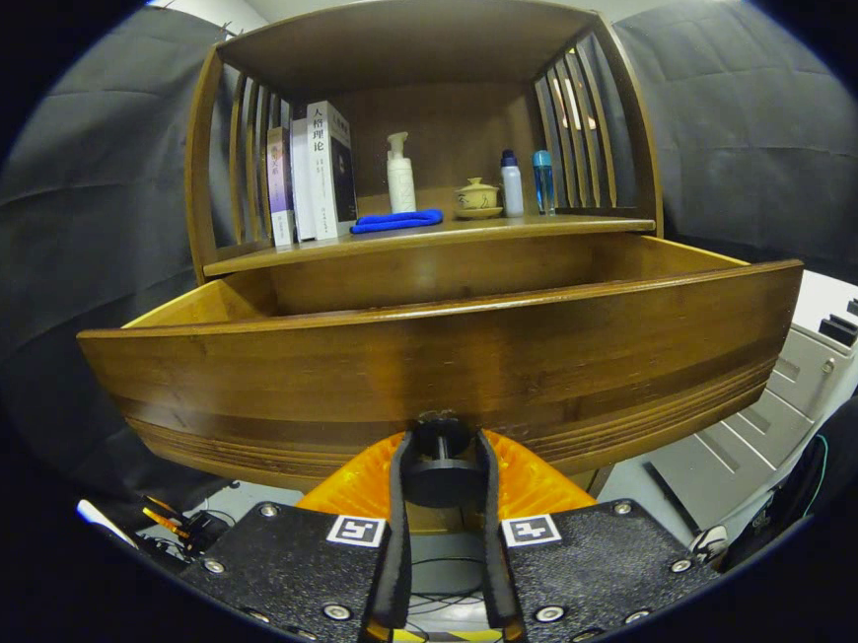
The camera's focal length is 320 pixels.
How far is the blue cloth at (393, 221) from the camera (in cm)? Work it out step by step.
Actual span ~ 14.8 cm
Opposite edges: (352, 226), (443, 217)
Apparent span = sqrt((443 - 352)**2 + (226 - 217)**2) = 91 px
Depth = focal length * actual span / apparent span = 320 * 14.8 / 91 = 52.0 cm
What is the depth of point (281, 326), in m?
0.132
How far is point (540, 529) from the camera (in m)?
0.061
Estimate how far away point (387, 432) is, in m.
0.151
